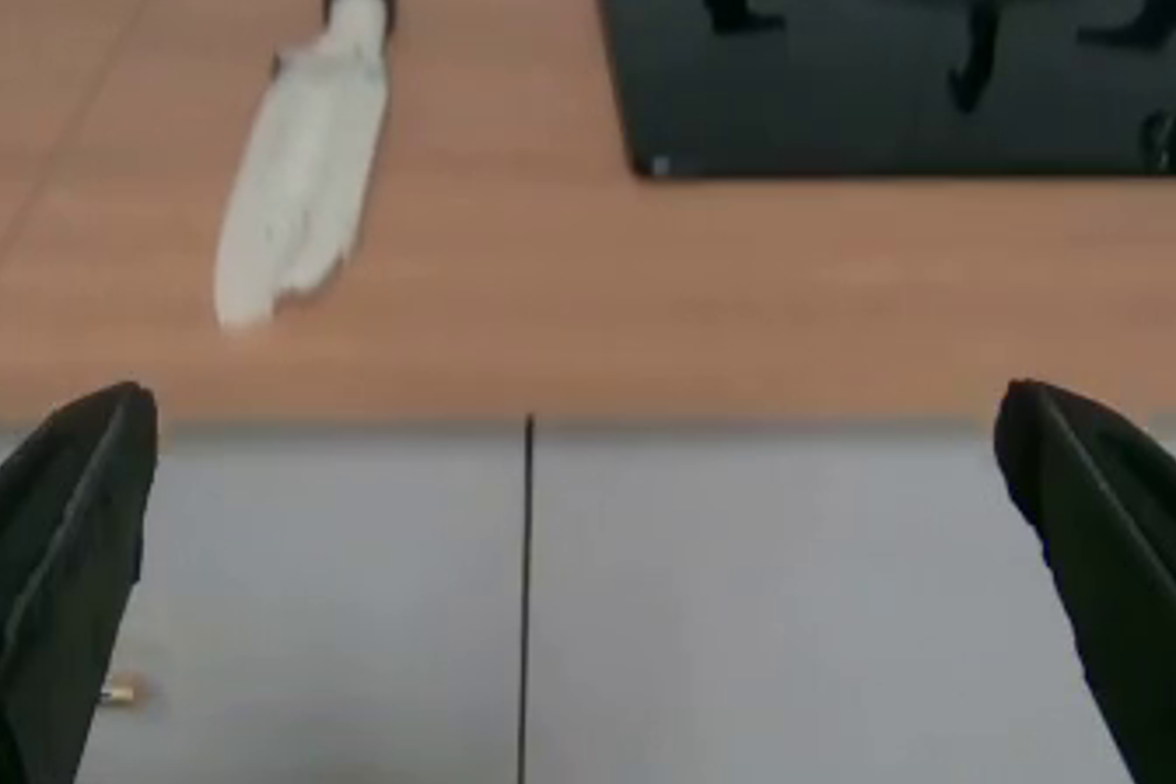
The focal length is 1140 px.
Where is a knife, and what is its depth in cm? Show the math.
Location: (313, 141)
Endpoints: (257, 118), (376, 147)
Size in the image = √((376 − 257)² + (147 − 118)²) = 122 px
Actual size ≈ 3.5 cm
Distance from the camera = focal length × actual size ÷ size in the image = 1140 × 3.5 ÷ 122 = 32.7 cm
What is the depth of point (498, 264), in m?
0.318
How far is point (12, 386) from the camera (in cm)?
30.4
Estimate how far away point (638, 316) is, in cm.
30.8
